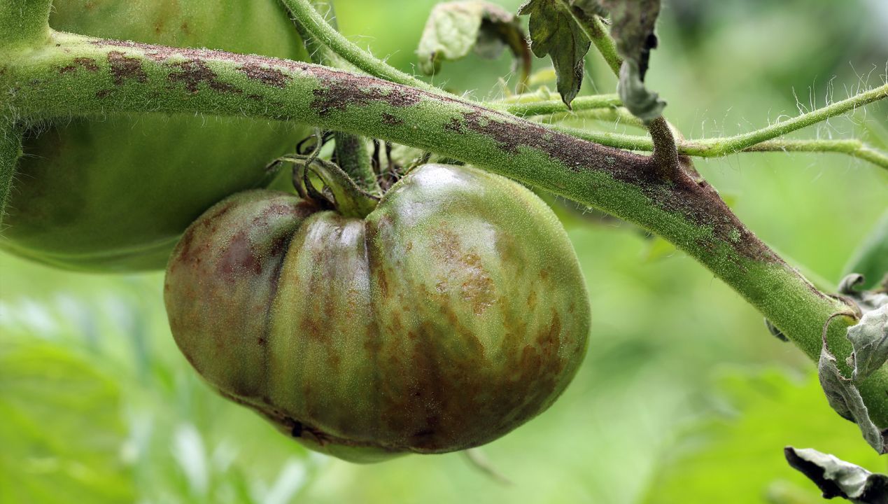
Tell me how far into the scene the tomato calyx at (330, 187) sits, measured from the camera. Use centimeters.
The tomato calyx at (330, 187) lies at roughly 29.0cm from the camera.

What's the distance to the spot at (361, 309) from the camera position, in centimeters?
The camera is separated from the spot at (361, 309) by 27.1cm.

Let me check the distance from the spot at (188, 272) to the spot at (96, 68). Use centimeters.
The distance of the spot at (188, 272) from the spot at (96, 68) is about 5.1cm.

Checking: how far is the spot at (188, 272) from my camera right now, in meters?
The distance between the lens and the spot at (188, 272) is 0.287m.

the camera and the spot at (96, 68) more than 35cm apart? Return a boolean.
false

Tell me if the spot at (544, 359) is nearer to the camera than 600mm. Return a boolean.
true

